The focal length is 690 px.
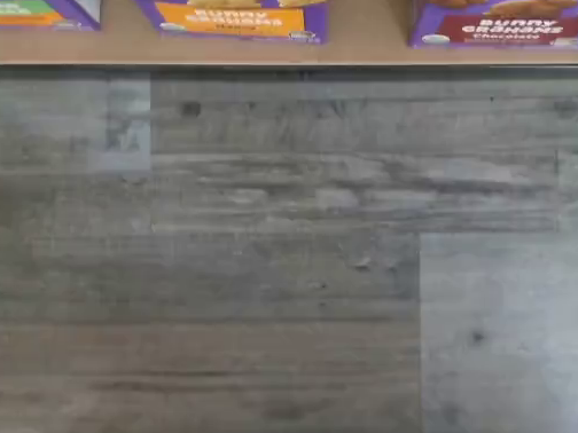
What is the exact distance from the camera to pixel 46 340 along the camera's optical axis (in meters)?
0.644

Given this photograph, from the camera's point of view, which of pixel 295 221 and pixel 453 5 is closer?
pixel 453 5

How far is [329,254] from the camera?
63.4 centimetres

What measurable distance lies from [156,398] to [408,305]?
0.812 feet

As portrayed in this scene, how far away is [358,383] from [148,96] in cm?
32.8

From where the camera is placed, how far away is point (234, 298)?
0.637 metres

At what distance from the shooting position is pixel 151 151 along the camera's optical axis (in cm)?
64.8

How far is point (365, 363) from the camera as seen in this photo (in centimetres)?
62.7

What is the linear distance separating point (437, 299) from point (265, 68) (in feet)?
0.843

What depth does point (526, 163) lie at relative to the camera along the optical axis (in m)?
0.631

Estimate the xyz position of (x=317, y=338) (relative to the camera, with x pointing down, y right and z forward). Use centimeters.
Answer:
(11.2, 2.6, 63.1)

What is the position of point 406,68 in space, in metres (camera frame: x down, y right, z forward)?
(-0.137, 0.108, 0.642)

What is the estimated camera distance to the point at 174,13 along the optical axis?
1.688ft

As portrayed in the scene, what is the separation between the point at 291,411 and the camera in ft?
2.061

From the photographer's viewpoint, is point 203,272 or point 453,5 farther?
point 203,272

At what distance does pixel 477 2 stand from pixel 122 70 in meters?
0.338

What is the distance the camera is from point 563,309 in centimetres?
62.1

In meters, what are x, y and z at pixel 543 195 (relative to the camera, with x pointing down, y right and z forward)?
(-0.019, 0.232, 0.628)

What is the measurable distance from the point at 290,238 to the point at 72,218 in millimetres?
203

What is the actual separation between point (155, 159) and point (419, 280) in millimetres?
268
